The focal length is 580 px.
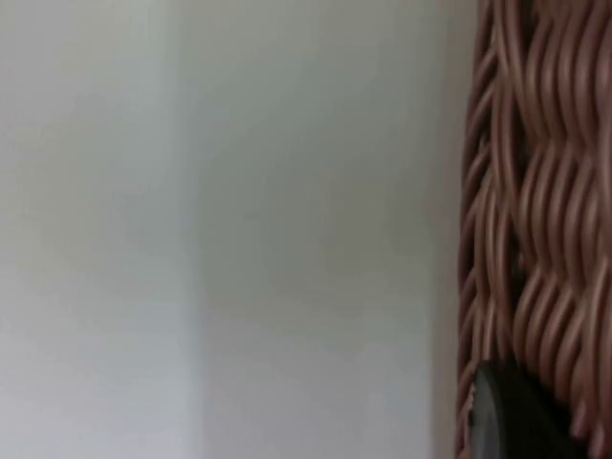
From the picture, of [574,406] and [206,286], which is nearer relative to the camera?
[574,406]

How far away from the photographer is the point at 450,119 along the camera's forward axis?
17.6cm

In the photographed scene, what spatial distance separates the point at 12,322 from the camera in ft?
0.487

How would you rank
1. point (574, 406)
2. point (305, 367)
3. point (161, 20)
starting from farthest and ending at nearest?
point (305, 367) > point (161, 20) > point (574, 406)

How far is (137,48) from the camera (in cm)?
14.6

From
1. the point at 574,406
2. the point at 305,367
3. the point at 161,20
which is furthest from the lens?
the point at 305,367

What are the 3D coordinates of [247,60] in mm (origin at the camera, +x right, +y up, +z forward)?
(-17, 48, 156)

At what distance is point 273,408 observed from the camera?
0.177 m

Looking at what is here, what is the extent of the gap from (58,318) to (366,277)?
3.41 inches

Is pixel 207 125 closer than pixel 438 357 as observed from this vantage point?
Yes

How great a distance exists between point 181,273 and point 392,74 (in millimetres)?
81

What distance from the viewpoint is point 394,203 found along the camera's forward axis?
17.7 cm

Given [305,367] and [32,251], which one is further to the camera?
[305,367]

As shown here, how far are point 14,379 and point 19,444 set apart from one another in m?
0.018

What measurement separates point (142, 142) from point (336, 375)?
90 mm

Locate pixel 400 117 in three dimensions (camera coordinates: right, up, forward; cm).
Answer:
(2.6, 3.6, 17.1)

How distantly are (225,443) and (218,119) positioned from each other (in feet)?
0.307

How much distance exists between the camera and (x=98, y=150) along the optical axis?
0.484ft

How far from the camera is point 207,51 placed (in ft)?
0.498

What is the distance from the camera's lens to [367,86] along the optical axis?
0.543 feet

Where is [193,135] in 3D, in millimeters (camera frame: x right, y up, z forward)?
(-31, 28, 155)

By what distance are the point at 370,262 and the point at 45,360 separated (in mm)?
94

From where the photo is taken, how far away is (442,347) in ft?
0.625
